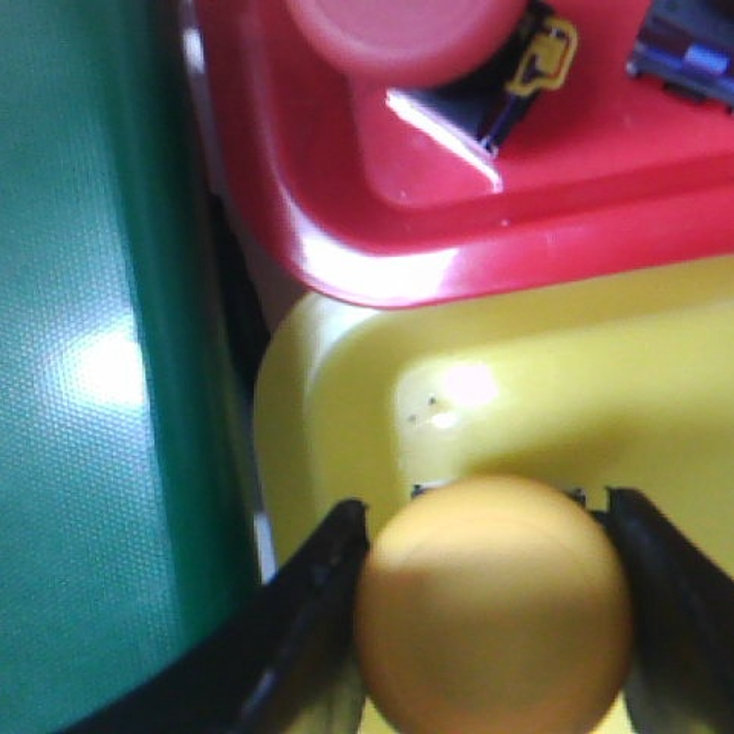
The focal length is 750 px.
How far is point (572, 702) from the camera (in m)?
0.092
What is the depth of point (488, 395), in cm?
19.1
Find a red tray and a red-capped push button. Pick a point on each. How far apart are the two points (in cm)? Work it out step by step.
Red tray: pixel (620, 176), depth ≈ 18.2 cm
Red-capped push button: pixel (389, 42), depth ≈ 11.0 cm
Offset across the image ≈ 4.7 cm
Depth offset = 18.2 - 11.0 = 7.2 cm
Straight-line distance = sqrt(offset across the image^2 + depth offset^2) = sqrt(4.7^2 + 7.2^2) = 8.6 cm
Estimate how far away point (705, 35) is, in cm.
14.4
